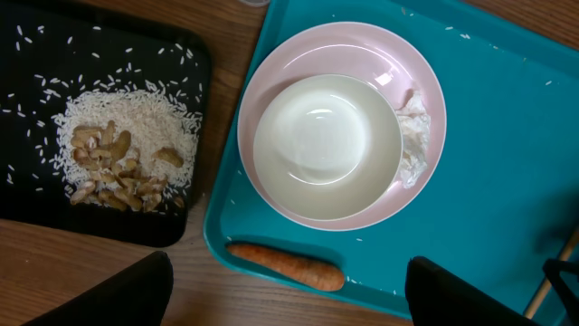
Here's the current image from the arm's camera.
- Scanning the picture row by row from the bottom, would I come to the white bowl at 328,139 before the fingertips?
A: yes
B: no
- B
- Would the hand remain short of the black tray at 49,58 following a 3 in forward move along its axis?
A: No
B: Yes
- B
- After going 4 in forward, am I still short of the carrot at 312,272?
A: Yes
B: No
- A
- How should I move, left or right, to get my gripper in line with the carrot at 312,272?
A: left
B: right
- B
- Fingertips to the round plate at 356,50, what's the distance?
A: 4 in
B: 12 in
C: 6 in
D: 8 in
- D
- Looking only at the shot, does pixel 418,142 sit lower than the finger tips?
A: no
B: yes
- A
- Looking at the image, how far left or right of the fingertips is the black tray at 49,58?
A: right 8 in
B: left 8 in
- B
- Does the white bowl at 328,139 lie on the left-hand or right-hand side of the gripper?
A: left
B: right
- B
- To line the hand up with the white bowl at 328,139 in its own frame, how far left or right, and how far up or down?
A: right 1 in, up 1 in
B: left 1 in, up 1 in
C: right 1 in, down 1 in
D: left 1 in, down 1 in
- C
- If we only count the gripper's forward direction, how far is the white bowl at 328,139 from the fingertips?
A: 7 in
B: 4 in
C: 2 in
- A
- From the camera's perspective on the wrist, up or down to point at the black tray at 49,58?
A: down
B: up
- B
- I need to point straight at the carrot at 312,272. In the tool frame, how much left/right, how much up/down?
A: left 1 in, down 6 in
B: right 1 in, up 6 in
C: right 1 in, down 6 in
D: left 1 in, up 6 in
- C
